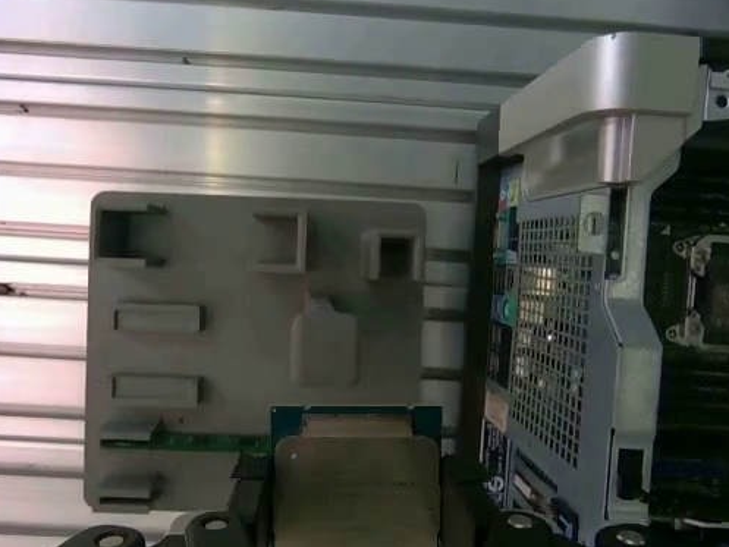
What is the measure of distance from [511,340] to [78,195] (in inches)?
11.28

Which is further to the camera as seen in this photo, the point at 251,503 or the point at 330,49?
the point at 330,49

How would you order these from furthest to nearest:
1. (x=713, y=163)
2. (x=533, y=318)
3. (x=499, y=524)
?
(x=713, y=163) → (x=533, y=318) → (x=499, y=524)

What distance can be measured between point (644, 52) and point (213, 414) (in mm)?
309

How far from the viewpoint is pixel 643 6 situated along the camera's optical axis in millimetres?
398

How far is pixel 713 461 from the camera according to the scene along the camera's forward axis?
39.8 centimetres

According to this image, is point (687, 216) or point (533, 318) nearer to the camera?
point (533, 318)

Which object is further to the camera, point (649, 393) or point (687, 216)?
point (687, 216)

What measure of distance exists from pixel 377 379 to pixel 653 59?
0.798 feet

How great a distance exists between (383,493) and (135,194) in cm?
28.3

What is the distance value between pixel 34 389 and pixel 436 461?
321 mm

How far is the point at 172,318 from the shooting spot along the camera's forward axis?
359 millimetres

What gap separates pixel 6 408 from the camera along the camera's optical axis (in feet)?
1.21

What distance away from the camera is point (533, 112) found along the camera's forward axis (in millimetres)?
285

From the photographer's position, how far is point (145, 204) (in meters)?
0.33

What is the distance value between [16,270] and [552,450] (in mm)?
338

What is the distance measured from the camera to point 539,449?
0.30 meters

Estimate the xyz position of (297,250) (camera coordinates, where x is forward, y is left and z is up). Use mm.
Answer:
(339, 40, 14)

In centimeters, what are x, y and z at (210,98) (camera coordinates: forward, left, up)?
(37.2, 10.1, 11.5)

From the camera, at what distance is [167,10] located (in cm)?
36.7

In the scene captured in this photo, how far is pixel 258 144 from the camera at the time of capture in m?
0.38

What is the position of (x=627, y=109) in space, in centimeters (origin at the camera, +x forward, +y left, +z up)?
(22.5, -9.9, 6.2)

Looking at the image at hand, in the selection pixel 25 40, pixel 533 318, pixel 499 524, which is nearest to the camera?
pixel 499 524
